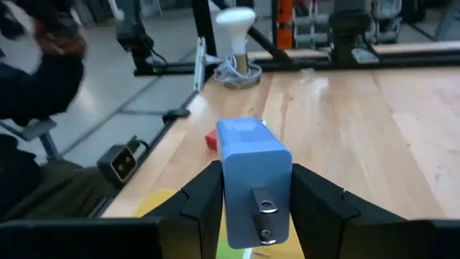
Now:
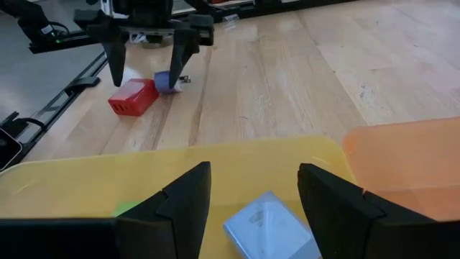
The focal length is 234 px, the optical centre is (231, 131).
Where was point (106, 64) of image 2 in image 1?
[195, 99]
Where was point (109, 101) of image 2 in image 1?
[206, 137]
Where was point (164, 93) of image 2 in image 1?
hidden
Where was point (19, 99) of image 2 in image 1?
[99, 100]
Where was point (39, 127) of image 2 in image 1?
[145, 148]
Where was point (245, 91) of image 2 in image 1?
[319, 150]
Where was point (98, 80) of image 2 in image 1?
[188, 113]
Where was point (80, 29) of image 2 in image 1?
[175, 61]
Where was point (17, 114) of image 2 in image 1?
[136, 136]
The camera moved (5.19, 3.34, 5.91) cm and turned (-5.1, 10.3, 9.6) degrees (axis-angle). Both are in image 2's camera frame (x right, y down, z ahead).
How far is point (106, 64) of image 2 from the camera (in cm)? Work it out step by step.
Same point in image 1: (195, 99)
Lens distortion: small
With the camera's turn undone = (195, 99) rotated by (5.1, -10.3, -9.6) degrees = (142, 86)
Parallax in x = 142 - 106 = 36 px
Pixels from centre = 142 - 231 = -89 px
Depth = (focal length * move right - pixels from centre * move ahead) / parallax = (234 * 5.19 - (-89) * 5.91) / 36 = (1214.46 - (-525.99)) / 36 = 1740.45 / 36 = 48.3 cm
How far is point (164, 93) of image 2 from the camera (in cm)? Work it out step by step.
Same point in image 1: hidden, so can't triangulate
Depth by eye ~ 34.7 cm
